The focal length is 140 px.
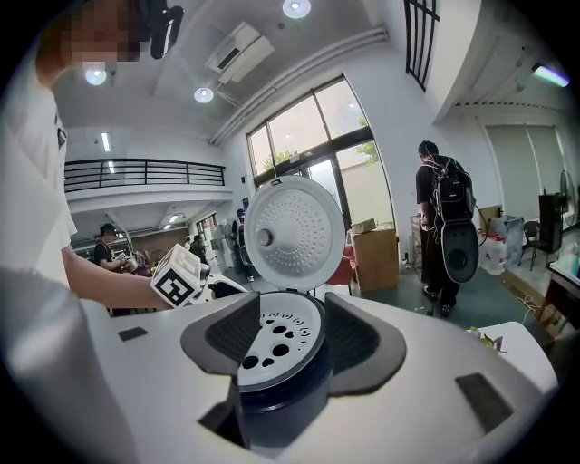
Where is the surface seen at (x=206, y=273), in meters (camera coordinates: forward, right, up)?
(0.250, -0.170, -0.094)

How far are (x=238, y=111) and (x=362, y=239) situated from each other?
4890 mm

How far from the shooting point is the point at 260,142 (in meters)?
4.11

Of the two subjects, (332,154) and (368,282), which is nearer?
(368,282)

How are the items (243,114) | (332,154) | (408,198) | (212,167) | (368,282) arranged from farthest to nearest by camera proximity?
(212,167), (243,114), (332,154), (408,198), (368,282)

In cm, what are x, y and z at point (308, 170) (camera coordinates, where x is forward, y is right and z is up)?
(329.9, 49.3, 142.8)

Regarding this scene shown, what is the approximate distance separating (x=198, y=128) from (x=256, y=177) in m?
3.22

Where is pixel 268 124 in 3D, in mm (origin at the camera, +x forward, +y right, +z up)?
(3805, -653, 3318)

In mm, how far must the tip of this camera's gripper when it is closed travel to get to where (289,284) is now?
221

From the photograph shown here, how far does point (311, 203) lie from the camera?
0.28 metres

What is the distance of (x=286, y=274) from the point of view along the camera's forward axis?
0.33 m

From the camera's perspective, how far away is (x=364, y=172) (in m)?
2.58

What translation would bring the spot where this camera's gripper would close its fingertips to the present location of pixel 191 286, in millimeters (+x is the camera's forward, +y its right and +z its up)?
(80, -152, -44)

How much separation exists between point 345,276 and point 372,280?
0.42 meters

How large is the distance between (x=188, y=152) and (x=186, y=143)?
0.40 meters

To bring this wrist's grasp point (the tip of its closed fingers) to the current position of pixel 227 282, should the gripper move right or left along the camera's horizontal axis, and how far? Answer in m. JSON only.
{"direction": "left", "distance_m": 0.139}

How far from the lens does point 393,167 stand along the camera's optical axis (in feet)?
6.65

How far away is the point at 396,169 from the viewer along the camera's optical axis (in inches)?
78.97

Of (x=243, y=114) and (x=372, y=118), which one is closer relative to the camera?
(x=372, y=118)

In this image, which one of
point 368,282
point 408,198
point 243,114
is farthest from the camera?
point 243,114

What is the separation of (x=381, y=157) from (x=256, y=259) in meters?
2.92

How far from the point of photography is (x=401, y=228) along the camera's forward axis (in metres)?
2.09

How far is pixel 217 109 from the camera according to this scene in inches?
148.24

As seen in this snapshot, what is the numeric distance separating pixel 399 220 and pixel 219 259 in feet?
17.69

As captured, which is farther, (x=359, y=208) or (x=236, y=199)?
(x=236, y=199)

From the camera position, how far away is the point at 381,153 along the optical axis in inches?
82.70

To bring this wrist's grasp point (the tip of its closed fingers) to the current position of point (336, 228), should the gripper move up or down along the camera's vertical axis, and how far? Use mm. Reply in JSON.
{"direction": "up", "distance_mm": 50}
